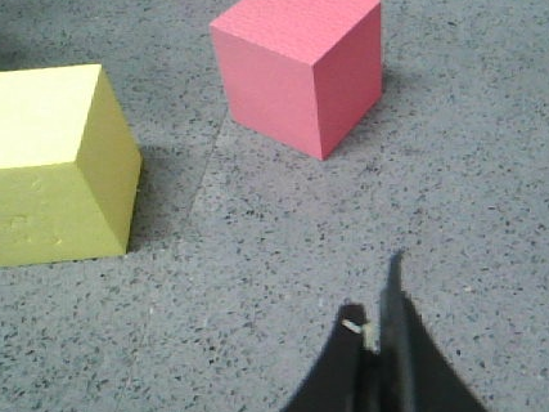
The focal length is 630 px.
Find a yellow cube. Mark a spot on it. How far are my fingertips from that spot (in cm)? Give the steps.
Where the fingertips would meet: at (382, 350), depth ≈ 11.7 cm
Yellow cube: at (49, 152), depth ≈ 24.4 cm
Ahead = object depth − fingertip depth = 24.4 − 11.7 = 12.7 cm
Right of the fingertips ≈ -12.4 cm
Down from the fingertips ≈ -4.1 cm
Distance = √(ahead² + right² + down²) = √(12.7² + (-12.4)² + (-4.1)²) = 18.2 cm
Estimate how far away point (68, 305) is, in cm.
27.0
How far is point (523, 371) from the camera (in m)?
0.247
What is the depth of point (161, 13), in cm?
41.5
